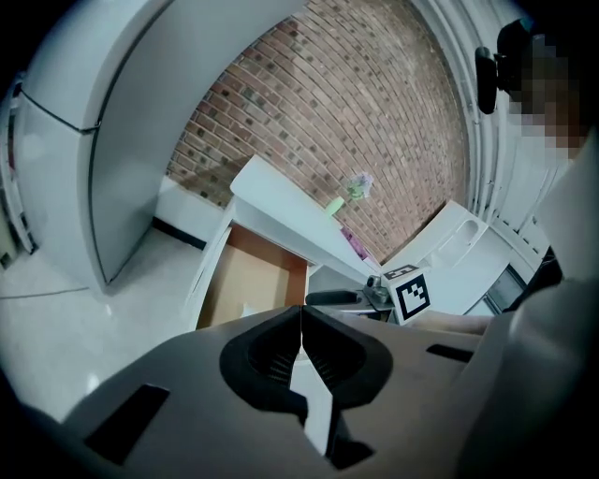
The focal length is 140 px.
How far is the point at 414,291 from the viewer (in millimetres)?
157

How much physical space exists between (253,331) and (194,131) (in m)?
0.97

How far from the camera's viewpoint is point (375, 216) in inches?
48.46

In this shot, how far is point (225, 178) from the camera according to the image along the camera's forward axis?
29.76 inches

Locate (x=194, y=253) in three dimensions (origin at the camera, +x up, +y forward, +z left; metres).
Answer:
(-0.108, 0.861, 0.757)

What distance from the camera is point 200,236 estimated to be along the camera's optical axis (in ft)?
2.91

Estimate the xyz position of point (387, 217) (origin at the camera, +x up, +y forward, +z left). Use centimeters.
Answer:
(20.3, 127.5, -85.4)

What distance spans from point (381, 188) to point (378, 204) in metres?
0.15

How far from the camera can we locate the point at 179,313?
553mm

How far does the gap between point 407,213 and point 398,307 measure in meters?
1.59

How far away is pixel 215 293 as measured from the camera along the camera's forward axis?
0.35 m

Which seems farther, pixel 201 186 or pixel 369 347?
pixel 201 186

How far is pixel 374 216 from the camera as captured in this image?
1228mm

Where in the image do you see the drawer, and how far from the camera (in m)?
(246, 286), 0.426 m

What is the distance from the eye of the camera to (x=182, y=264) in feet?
2.45

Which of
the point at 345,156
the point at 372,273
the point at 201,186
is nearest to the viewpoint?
the point at 372,273

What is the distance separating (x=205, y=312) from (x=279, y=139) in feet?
2.83

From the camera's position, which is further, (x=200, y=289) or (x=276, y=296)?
(x=276, y=296)
